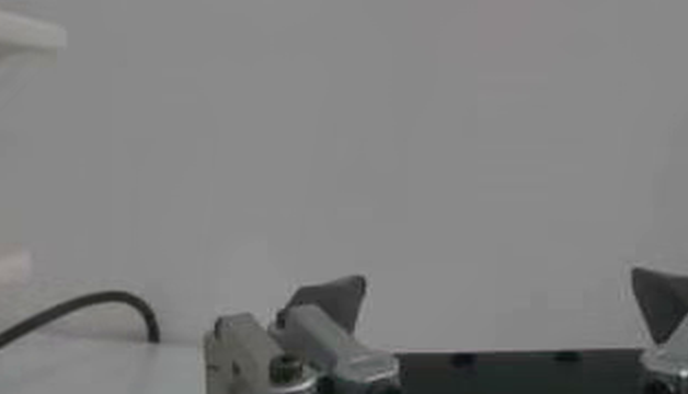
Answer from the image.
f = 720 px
**Question:** what depth is the spot at pixel (47, 215) at
Report lengths in m.
**Answer:** about 0.550 m

**Question:** What distance is there between the spot at pixel (577, 31) and the spot at pixel (524, 270)? Report lengths in m.
**Answer:** about 0.187 m

**Question:** Say the depth of the spot at pixel (524, 270). Report lengths in m.
**Answer:** about 0.541 m

**Question:** Need depth of the spot at pixel (577, 31) from the camera. Report lengths in m.
**Answer:** about 0.525 m

**Question:** how far away is the spot at pixel (84, 103) from the camera in this shot
Report lengths in m.
**Answer:** about 0.542 m

**Question:** What's the 3D distance the spot at pixel (47, 215) to the spot at pixel (623, 29)? Report lengths in m.
**Answer:** about 0.440 m

**Question:** How far does the spot at pixel (623, 29) lie from the point of view of this shot? Report lengths in m.
**Answer:** about 0.524 m

**Question:** Can you tell how far the spot at pixel (557, 298) is from the camera? Report lengths in m.
**Answer:** about 0.543 m

